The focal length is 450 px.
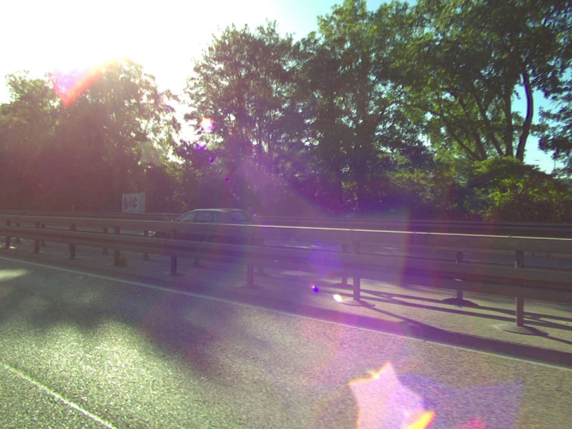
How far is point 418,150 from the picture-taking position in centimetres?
2227

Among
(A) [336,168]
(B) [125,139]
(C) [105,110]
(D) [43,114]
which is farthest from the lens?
(D) [43,114]

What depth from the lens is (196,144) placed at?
99.9ft

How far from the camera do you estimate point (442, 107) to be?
27.7 meters

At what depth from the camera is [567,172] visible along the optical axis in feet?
72.0

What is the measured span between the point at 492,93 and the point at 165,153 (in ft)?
81.5

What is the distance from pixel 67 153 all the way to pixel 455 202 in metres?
35.7

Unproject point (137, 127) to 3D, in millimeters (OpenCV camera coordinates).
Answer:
(-12582, -7141, 36345)

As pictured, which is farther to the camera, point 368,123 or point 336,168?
point 336,168

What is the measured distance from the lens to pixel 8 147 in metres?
45.2

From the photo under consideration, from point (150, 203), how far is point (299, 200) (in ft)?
57.9

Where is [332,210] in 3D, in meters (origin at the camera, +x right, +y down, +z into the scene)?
(2.63, -0.26, 26.18)

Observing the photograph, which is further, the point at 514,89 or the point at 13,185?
the point at 13,185

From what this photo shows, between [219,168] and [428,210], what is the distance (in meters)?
12.3

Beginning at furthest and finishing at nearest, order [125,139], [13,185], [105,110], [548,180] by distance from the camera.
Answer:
1. [13,185]
2. [125,139]
3. [105,110]
4. [548,180]

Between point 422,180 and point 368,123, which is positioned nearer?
point 368,123

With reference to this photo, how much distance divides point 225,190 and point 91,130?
1163cm

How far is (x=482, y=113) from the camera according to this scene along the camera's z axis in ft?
90.0

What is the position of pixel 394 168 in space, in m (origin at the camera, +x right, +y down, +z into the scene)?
(5.40, -2.27, 23.06)

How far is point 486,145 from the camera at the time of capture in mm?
30328

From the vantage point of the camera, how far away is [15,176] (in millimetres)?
45992

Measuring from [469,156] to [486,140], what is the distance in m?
2.62

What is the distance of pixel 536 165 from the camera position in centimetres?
2055
